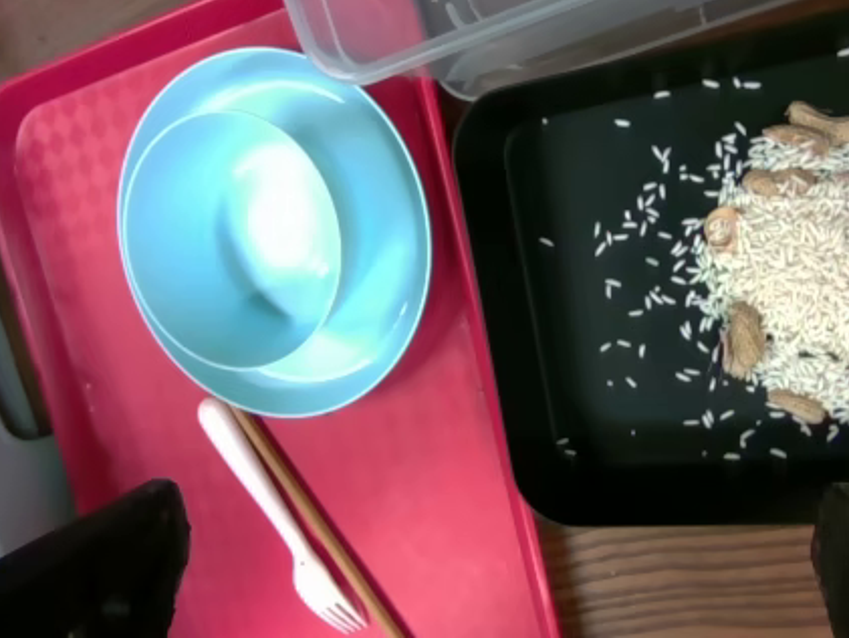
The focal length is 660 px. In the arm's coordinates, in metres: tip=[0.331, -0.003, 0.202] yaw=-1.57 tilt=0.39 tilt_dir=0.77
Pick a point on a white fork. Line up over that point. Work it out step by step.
White fork: at (315, 586)
Where the gripper would land: (632, 285)
Offset right in the image ≈ -0.170 m
Offset up in the image ≈ -0.181 m
Image right, in the arm's axes = (cos(yaw), sin(yaw)) = (cos(-1.57), sin(-1.57)) = (0.001, -1.000)
Image up, in the arm's axes = (-sin(yaw), cos(yaw)) = (1.000, 0.001)
Move = offset right × image right + offset up × image up = -0.170 × (0.001, -1.000) + (-0.181) × (1.000, 0.001) = (-0.181, 0.170) m
Goal = tip + move = (0.331, -0.003) + (-0.181, 0.170) = (0.150, 0.167) m
Length of the move = √((-0.181)² + 0.170²) = 0.248 m
Already lined up (within 0.02 m)? 0.248 ≥ 0.02, so no
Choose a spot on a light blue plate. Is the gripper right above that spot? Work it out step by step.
Light blue plate: at (261, 81)
Where the gripper would land: (632, 285)
Offset right in the image ≈ -0.183 m
Offset up in the image ≈ 0.093 m
Image right, in the arm's axes = (cos(yaw), sin(yaw)) = (cos(-1.57), sin(-1.57)) = (0.001, -1.000)
Image up, in the arm's axes = (-sin(yaw), cos(yaw)) = (1.000, 0.001)
Move = offset right × image right + offset up × image up = -0.183 × (0.001, -1.000) + 0.093 × (1.000, 0.001) = (0.093, 0.183) m
Goal = tip + move = (0.331, -0.003) + (0.093, 0.183) = (0.424, 0.180) m
Length of the move = √(0.093² + 0.183²) = 0.205 m
Lined up (within 0.02 m)? 0.205 ≥ 0.02, so no
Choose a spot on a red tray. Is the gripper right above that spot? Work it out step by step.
Red tray: at (400, 459)
Where the gripper would land: (632, 285)
Offset right in the image ≈ -0.118 m
Offset up in the image ≈ -0.100 m
Image right, in the arm's axes = (cos(yaw), sin(yaw)) = (cos(-1.57), sin(-1.57)) = (0.001, -1.000)
Image up, in the arm's axes = (-sin(yaw), cos(yaw)) = (1.000, 0.001)
Move = offset right × image right + offset up × image up = -0.118 × (0.001, -1.000) + (-0.100) × (1.000, 0.001) = (-0.100, 0.118) m
Goal = tip + move = (0.331, -0.003) + (-0.100, 0.118) = (0.231, 0.115) m
Length of the move = √((-0.100)² + 0.118²) = 0.155 m
Lined up (within 0.02 m)? 0.155 ≥ 0.02, so no
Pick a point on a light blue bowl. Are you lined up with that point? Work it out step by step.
Light blue bowl: at (230, 210)
Where the gripper would land: (632, 285)
Offset right in the image ≈ -0.212 m
Offset up in the image ≈ 0.029 m
Image right, in the arm's axes = (cos(yaw), sin(yaw)) = (cos(-1.57), sin(-1.57)) = (0.001, -1.000)
Image up, in the arm's axes = (-sin(yaw), cos(yaw)) = (1.000, 0.001)
Move = offset right × image right + offset up × image up = -0.212 × (0.001, -1.000) + 0.029 × (1.000, 0.001) = (0.029, 0.212) m
Goal = tip + move = (0.331, -0.003) + (0.029, 0.212) = (0.360, 0.209) m
Length of the move = √(0.029² + 0.212²) = 0.214 m
Lined up (within 0.02 m)? 0.214 ≥ 0.02, so no
